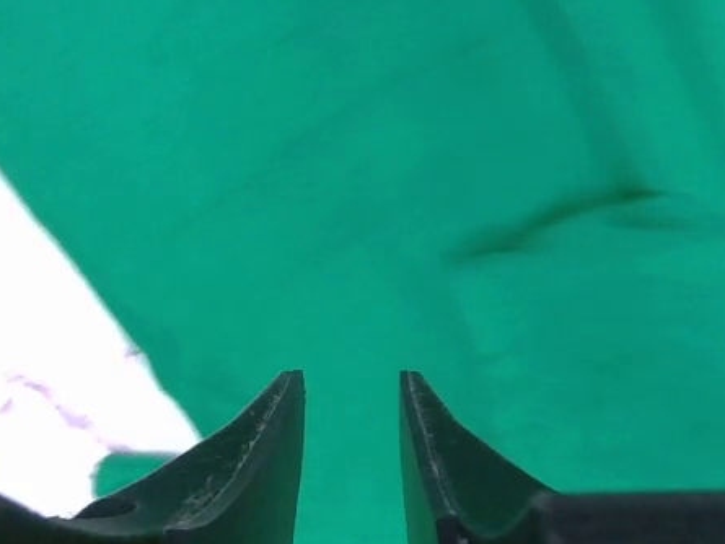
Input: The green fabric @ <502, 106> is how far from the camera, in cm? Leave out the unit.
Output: 21.4
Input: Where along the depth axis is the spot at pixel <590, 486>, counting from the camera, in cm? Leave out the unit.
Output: 24.5
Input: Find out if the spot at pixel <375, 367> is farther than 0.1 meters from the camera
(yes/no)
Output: Yes
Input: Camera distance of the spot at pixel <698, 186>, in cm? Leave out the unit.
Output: 20.8
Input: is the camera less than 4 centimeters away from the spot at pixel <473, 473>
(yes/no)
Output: No
